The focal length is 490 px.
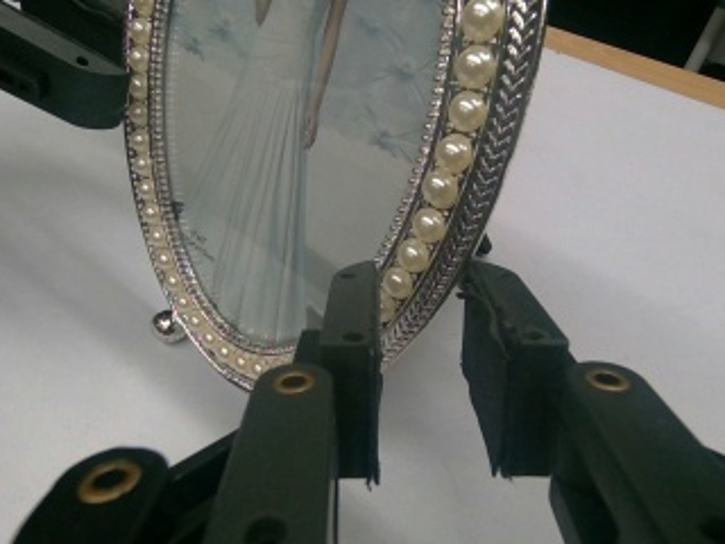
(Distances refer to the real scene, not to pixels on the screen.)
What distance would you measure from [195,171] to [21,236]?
103 mm

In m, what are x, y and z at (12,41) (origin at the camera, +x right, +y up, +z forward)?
(-0.090, 0.059, 0.129)

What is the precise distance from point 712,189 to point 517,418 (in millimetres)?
247

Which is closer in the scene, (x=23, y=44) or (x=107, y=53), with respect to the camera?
(x=23, y=44)

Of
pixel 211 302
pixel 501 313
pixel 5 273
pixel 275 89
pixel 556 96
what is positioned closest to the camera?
pixel 501 313

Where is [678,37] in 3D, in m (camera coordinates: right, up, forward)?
(0.922, 0.684, 1.394)

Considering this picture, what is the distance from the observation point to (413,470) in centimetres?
14.8

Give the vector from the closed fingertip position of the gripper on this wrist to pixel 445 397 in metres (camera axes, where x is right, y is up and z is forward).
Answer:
(0.015, -0.034, 0.053)

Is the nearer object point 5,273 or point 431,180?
point 431,180

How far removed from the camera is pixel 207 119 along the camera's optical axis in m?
0.147

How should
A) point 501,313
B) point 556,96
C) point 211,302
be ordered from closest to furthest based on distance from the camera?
point 501,313
point 211,302
point 556,96

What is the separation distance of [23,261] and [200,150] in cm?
10.0

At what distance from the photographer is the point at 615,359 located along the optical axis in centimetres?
17.7

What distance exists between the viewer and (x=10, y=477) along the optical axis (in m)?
0.143

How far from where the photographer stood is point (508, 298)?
8.5cm

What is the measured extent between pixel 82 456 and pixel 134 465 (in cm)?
11.1

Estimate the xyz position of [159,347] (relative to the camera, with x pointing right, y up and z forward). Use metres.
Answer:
(-0.071, -0.027, 0.174)

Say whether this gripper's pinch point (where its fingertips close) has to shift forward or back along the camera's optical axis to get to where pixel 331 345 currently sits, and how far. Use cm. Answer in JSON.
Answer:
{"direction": "back", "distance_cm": 3.9}

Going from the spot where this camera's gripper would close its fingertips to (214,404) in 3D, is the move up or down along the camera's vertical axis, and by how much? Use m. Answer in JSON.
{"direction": "down", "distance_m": 0.034}

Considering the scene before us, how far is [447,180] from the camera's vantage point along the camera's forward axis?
0.297ft

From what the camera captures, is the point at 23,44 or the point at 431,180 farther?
the point at 23,44

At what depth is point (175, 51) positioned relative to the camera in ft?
0.478

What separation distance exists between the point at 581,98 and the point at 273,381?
30.4 cm

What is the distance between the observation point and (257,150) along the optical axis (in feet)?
0.445

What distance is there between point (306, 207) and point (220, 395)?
7.5 cm

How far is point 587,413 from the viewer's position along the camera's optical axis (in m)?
0.061

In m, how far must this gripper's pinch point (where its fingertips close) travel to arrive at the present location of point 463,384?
0.068
